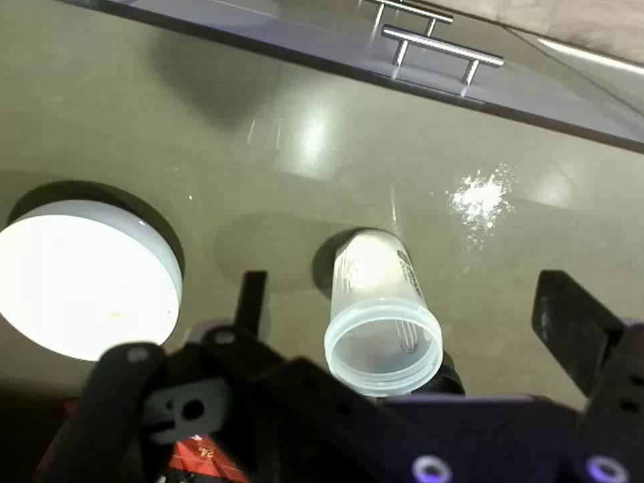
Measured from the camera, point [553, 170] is 43.9 centimetres away.
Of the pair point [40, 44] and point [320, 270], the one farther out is point [320, 270].
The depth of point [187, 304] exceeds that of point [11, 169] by 8.9 centimetres.
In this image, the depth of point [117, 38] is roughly 37.4 centimetres.
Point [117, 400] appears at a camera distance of 9.3 centimetres.
